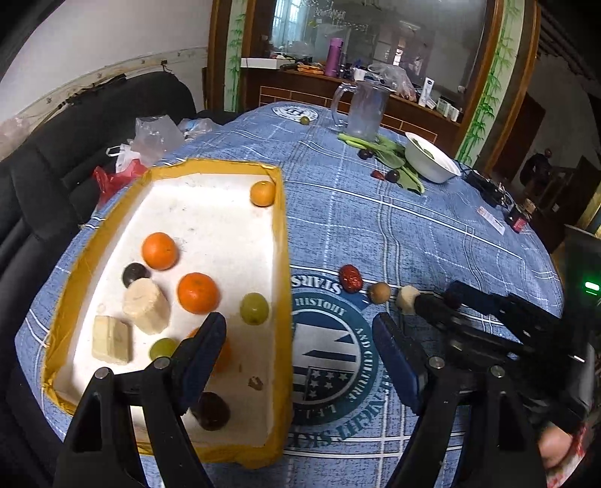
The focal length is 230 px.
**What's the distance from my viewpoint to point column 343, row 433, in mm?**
132 millimeters.

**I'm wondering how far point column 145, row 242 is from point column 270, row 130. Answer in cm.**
37.3 centimeters.

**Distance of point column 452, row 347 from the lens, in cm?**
10.3 centimeters.

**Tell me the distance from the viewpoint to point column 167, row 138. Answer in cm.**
55.0 centimeters.

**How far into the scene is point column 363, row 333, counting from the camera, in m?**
0.192 meters.

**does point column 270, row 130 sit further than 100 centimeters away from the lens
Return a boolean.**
False

